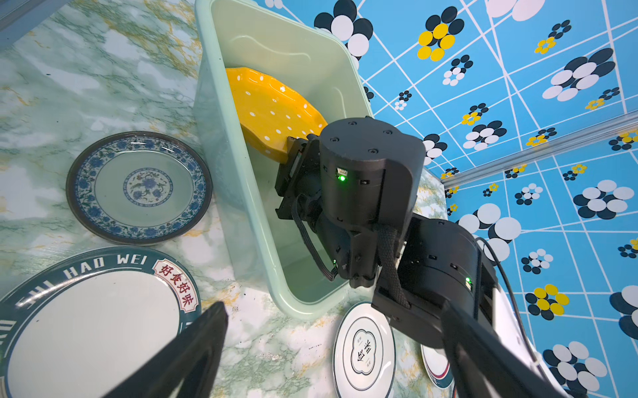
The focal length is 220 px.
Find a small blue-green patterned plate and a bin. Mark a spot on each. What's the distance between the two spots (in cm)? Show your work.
Small blue-green patterned plate: at (138, 180), depth ≈ 31.3 cm
Bin: at (247, 36), depth ≈ 32.0 cm
Gap in the image plane ≈ 24.5 cm
Depth gap = 32.0 - 31.3 = 0.7 cm
Straight-line distance = √(gap in the image plane² + depth gap²) = √(24.5² + 0.7²) = 24.5 cm
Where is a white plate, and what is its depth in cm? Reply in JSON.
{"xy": [364, 355], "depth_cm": 47.4}
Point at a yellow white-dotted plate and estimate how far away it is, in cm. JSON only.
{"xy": [277, 115], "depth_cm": 35.5}
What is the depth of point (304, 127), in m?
0.379
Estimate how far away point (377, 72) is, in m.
0.643
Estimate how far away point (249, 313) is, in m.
0.359
